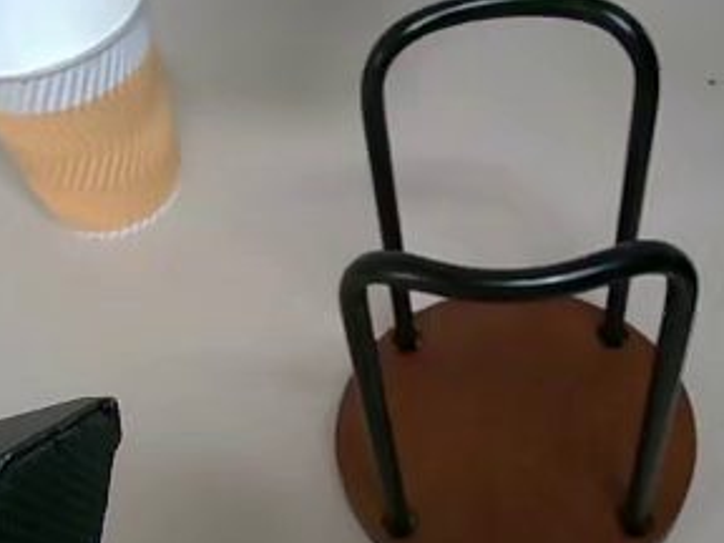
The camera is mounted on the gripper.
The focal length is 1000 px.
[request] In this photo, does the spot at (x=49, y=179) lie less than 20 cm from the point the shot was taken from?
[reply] no
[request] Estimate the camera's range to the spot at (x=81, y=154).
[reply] roughly 33.4 cm
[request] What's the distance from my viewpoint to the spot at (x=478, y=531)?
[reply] roughly 26.4 cm
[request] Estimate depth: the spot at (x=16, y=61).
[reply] roughly 34.2 cm
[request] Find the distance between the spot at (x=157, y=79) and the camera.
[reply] roughly 34.0 cm
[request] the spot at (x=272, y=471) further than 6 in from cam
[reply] yes
